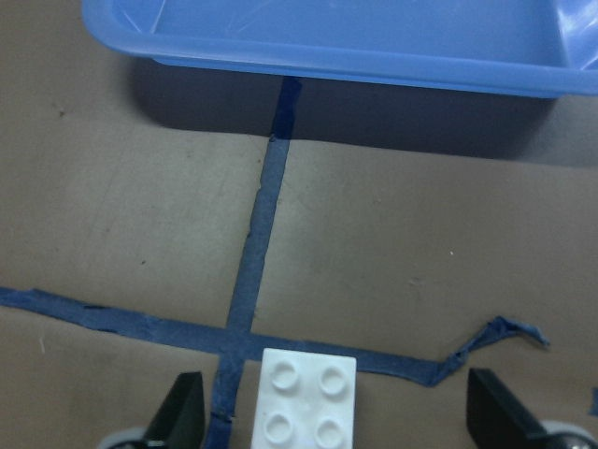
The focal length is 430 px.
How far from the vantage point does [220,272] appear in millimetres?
183

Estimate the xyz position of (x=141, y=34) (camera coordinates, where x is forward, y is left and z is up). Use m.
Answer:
(0.192, 0.071, 0.084)

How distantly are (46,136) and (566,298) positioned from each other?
0.247 metres

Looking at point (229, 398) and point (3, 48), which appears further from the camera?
point (3, 48)

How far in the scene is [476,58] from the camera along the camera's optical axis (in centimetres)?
23.0

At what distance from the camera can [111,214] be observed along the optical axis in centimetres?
19.5

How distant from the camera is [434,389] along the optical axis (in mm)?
164

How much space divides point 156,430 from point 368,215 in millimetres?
120

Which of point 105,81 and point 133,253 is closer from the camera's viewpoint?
point 133,253

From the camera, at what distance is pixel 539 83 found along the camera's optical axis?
0.181m

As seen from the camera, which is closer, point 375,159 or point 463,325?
point 463,325

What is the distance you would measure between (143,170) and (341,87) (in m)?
0.106

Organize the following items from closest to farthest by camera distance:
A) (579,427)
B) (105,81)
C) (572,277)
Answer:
(579,427)
(572,277)
(105,81)

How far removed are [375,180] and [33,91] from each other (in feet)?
0.594

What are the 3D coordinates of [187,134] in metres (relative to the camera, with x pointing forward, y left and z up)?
(0.212, 0.055, 0.044)

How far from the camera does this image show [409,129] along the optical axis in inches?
8.34

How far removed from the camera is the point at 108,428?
6.24 inches

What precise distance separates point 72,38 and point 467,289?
24.1 cm

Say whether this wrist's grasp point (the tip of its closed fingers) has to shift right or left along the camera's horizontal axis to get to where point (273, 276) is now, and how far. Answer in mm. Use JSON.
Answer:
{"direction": "left", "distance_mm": 23}

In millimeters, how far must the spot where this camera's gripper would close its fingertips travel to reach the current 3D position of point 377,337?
25

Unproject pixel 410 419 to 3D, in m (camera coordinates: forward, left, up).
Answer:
(0.159, -0.040, -0.072)

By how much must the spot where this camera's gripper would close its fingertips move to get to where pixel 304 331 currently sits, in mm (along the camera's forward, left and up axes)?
(13, 10, 15)

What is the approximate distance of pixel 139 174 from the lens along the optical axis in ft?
0.665

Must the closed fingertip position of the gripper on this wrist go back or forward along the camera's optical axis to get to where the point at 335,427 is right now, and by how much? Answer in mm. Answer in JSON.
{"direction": "back", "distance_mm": 21}

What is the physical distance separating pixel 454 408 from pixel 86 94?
22.3 centimetres

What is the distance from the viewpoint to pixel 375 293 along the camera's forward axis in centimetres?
17.9

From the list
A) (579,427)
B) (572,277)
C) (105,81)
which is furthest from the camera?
(105,81)
